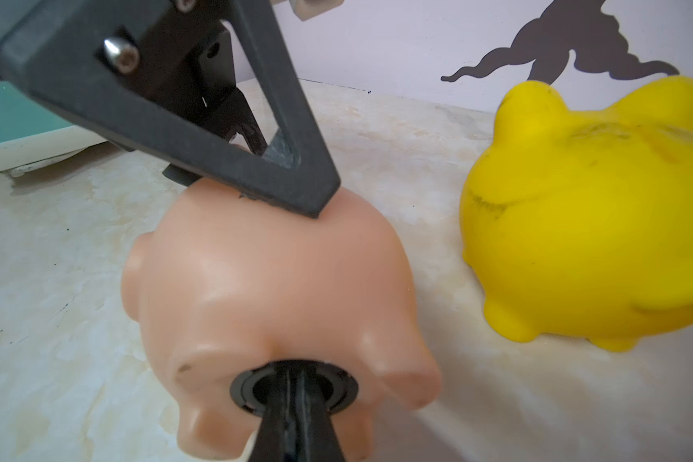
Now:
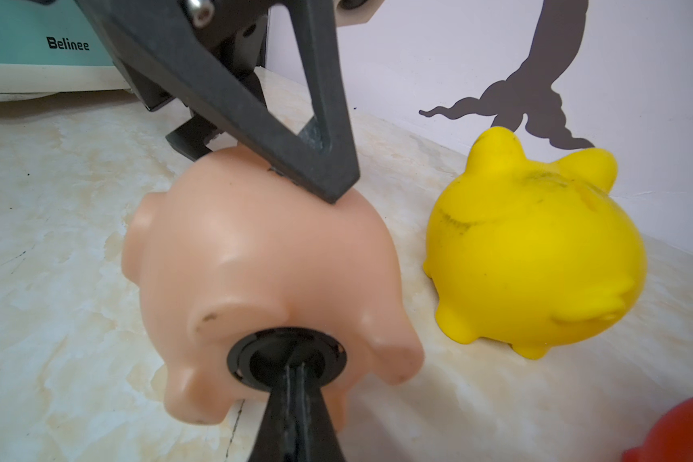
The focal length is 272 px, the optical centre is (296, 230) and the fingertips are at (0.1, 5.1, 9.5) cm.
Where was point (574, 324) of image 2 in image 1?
[666, 312]
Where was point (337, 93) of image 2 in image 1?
[296, 98]
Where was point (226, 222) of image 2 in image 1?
[200, 261]
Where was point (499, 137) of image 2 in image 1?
[530, 93]
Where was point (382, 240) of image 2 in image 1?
[384, 245]
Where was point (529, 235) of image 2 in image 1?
[584, 208]
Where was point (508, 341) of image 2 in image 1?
[581, 335]
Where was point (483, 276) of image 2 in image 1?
[531, 265]
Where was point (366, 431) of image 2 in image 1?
[417, 453]
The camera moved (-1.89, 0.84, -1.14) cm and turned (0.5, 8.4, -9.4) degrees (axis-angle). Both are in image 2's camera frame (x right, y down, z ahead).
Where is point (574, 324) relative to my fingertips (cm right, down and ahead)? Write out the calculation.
Match in image 1: (666, 312)
Lens distortion: small
With the camera's turn undone = (666, 312) rotated by (-0.5, -8.4, 9.4) degrees = (557, 349)
Disparity in y = 349 - 324 = 25 px
Pixels from centre = 349 - 230 = 119 px
Depth = (focal length · move down - pixels from centre · move ahead) / disparity = (272 · 0.84 - 119 · (-1.14)) / 25 = (228.48 - (-135.66)) / 25 = 364.14 / 25 = 14.6 cm
Right of the camera ≈ 15.0 cm
Down from the camera ≈ 4.7 cm
Offset = (right, down, depth) - fingertips = (15.0, 4.7, 14.6) - (0.1, 5.1, 9.5) = (14.9, -0.4, 5.1) cm
Between the fingers? no
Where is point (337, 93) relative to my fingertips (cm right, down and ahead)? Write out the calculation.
Match in image 1: (296, 98)
Lens distortion: small
With the camera's turn undone = (296, 98) rotated by (-0.5, -8.4, 9.4) degrees = (278, 99)
Disparity in x = 278 - 337 = -59 px
Pixels from centre = 278 - 296 = -18 px
Depth = (focal length · move right - pixels from centre · move ahead) / disparity = (272 · (-1.89) - (-18) · (-1.14)) / (-59) = (-514.08 - 20.52) / (-59) = -534.6 / (-59) = 9.1 cm
Right of the camera ≈ 1.4 cm
Down from the camera ≈ -4.3 cm
Offset = (right, down, depth) - fingertips = (1.4, -4.3, 9.1) - (0.1, 5.1, 9.5) = (1.3, -9.4, -0.4) cm
Between the fingers? no
